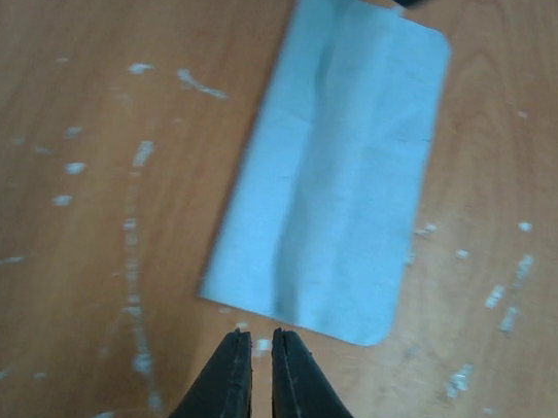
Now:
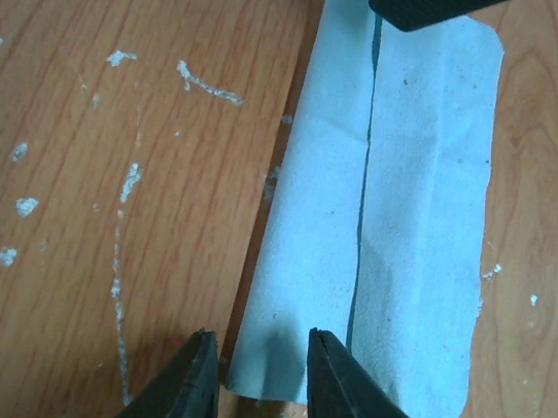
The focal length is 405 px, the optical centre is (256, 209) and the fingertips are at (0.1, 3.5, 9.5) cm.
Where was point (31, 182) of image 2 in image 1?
[79, 152]
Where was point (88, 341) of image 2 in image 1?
[108, 258]
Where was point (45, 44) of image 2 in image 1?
[91, 60]
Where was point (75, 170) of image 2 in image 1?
[107, 145]
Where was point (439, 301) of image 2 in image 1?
[373, 248]
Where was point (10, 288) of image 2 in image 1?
[61, 222]
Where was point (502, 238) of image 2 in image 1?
[437, 203]
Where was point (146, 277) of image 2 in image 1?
[151, 218]
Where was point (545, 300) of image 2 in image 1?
[472, 254]
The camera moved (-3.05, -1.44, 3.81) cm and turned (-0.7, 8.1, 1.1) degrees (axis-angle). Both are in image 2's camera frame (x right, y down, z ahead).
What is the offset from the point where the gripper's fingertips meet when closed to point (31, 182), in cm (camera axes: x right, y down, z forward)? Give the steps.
In image 1: (79, 152)
Lens distortion: small
Without the rotation = (79, 152) rotated by (0.7, -8.1, -1.1) degrees = (4, 147)
Shift in y = 147 - 182 = -35 px
Pixels from centre = 147 - 209 = -62 px
Depth = (focal length × move down - pixels from centre × move ahead) / shift = (405 × (-1.44) - (-62) × 3.81) / (-35) = (-583.2 - (-236.22)) / (-35) = -346.98 / (-35) = 9.9 cm
Right of the camera = (x - centre x) × depth / focal length = (31 - 256) × 9.9 / 405 = -5.5 cm
Down from the camera = (y - centre y) × depth / focal length = (182 - 209) × 9.9 / 405 = -0.7 cm
From the fingertips = (right, down, depth) - fingertips = (-5.5, -0.7, 9.9) - (0.1, 3.5, 9.5) = (-5.6, -4.2, 0.4) cm
Between the fingers? no
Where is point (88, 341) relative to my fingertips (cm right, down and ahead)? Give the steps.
In image 1: (108, 258)
Lens distortion: small
Without the rotation = (108, 258) rotated by (0.7, -8.1, -1.1) degrees = (40, 260)
Shift in y = 260 - 341 = -81 px
Pixels from centre = 260 - 209 = 51 px
Depth = (focal length × move down - pixels from centre × move ahead) / shift = (405 × (-1.44) - 51 × 3.81) / (-81) = (-583.2 - 194.31) / (-81) = -777.51 / (-81) = 9.6 cm
Right of the camera = (x - centre x) × depth / focal length = (88 - 256) × 9.6 / 405 = -4.0 cm
Down from the camera = (y - centre y) × depth / focal length = (341 - 209) × 9.6 / 405 = 3.1 cm
From the fingertips = (right, down, depth) - fingertips = (-4.0, 3.1, 9.6) - (0.1, 3.5, 9.5) = (-4.1, -0.4, 0.1) cm
Between the fingers? maybe
